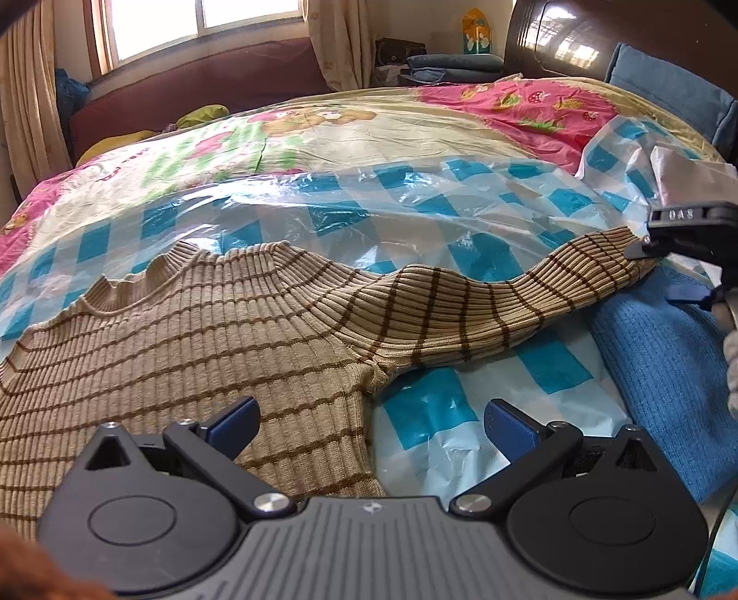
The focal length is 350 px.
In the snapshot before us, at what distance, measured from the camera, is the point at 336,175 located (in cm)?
44.8

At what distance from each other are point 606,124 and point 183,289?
29.03 inches

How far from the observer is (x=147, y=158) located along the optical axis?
65.2cm

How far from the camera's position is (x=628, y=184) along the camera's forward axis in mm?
410

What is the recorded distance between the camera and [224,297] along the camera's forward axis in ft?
0.876

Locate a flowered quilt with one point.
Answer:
[322,134]

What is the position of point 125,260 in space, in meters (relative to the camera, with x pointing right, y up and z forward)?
(-0.306, 0.076, 0.341)

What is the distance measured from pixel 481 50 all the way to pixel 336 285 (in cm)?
167.9

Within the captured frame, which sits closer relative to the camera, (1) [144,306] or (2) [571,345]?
(2) [571,345]

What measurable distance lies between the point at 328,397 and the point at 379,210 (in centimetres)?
20.7

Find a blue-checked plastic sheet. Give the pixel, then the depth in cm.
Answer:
[415, 216], 32.4 cm

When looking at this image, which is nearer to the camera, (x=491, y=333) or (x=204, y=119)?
(x=491, y=333)

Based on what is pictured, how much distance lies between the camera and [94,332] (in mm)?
256

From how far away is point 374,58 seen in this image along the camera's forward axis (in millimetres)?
1513

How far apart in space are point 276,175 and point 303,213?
0.150 metres

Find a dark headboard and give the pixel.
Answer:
[572, 41]

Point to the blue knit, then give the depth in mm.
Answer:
[664,378], 171 mm

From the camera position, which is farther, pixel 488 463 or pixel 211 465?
pixel 488 463

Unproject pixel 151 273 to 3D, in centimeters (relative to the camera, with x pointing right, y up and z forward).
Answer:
(-22.1, 4.7, 29.0)

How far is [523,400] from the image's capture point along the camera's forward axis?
204 millimetres

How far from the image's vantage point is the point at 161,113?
1401 mm
